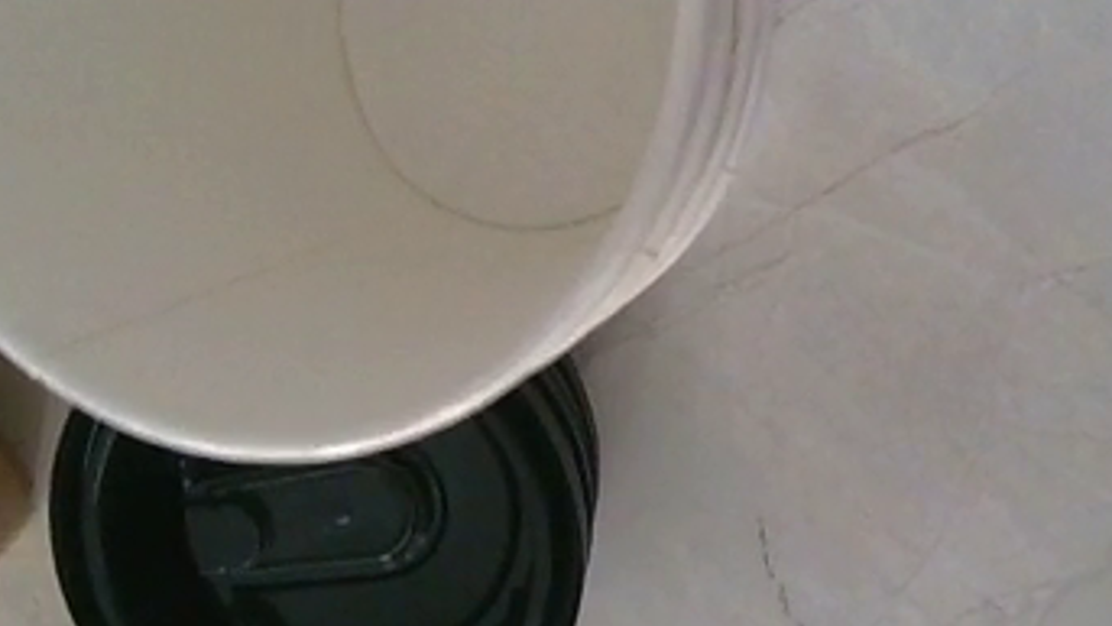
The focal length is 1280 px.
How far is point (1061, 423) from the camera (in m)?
0.233
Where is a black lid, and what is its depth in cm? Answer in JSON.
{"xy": [348, 624], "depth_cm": 23.7}
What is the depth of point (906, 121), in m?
0.231
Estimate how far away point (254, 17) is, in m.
0.179
